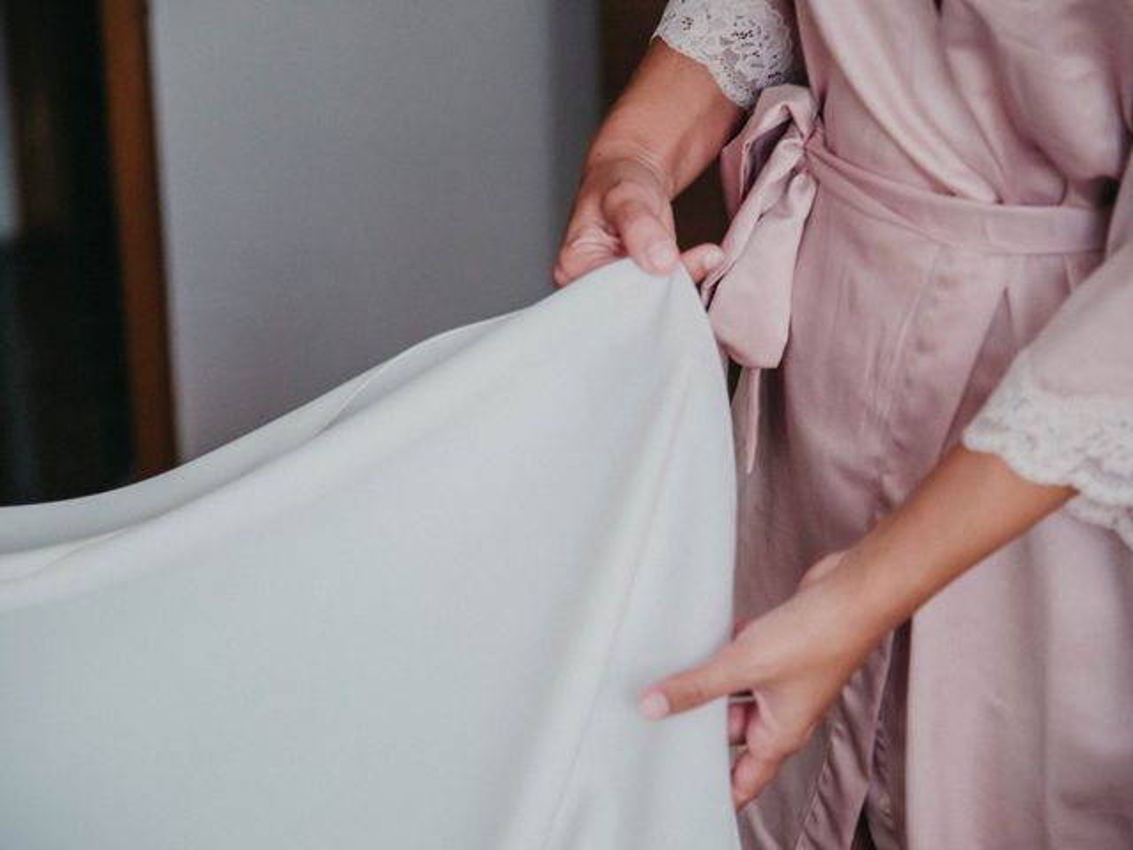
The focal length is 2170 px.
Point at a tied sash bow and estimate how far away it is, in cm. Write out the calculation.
Location: (762, 241)
Edge pixels: (744, 468), (783, 85)
Apparent size = sqrt((783 - 744)**2 + (468 - 85)**2) = 385 px
Real size ~ 24.0 cm
Distance from the camera = focal length * real size / apparent size = 2170 * 24.0 / 385 = 135.3 cm
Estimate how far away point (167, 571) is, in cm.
124.4
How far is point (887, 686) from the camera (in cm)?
135.7
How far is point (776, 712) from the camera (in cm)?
114.8
